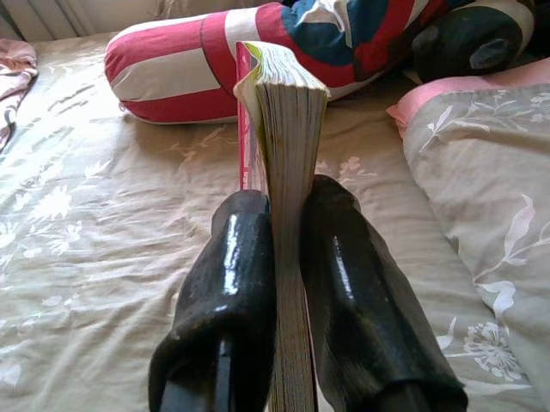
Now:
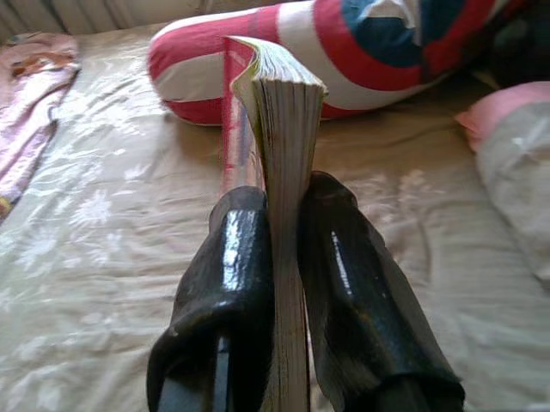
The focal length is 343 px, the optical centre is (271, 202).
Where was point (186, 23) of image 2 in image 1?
[141, 28]
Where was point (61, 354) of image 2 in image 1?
[21, 334]
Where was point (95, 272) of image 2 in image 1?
[56, 260]
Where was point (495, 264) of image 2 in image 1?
[416, 231]
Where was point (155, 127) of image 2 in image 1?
[115, 127]
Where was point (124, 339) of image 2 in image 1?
[84, 316]
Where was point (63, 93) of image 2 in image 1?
[20, 97]
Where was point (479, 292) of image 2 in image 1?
[402, 254]
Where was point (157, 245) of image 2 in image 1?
[116, 233]
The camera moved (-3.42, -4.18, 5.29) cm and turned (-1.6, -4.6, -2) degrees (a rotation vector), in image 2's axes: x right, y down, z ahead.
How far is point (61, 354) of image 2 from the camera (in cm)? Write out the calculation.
Same point in image 1: (21, 334)
Lens distortion: small
Corrected for the turn = (21, 334) rotated by (1.6, 4.6, 2) degrees = (59, 309)
Parallax in y = 309 - 354 = -45 px
Pixels from centre = 309 - 202 = 107 px
Depth = (focal length * move down - pixels from centre * move ahead) / parallax = (343 * (-4.18) - 107 * 5.29) / (-45) = (-1433.74 - 566.03) / (-45) = -1999.77 / (-45) = 44.4 cm
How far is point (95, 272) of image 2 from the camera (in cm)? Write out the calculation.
Same point in image 1: (56, 260)
Lens distortion: small
Corrected for the turn = (56, 260) rotated by (1.6, 4.6, 2) degrees = (92, 241)
Parallax in y = 241 - 272 = -31 px
Pixels from centre = 241 - 202 = 39 px
Depth = (focal length * move down - pixels from centre * move ahead) / parallax = (343 * (-4.18) - 39 * 5.29) / (-31) = (-1433.74 - 206.31) / (-31) = -1640.05 / (-31) = 52.9 cm
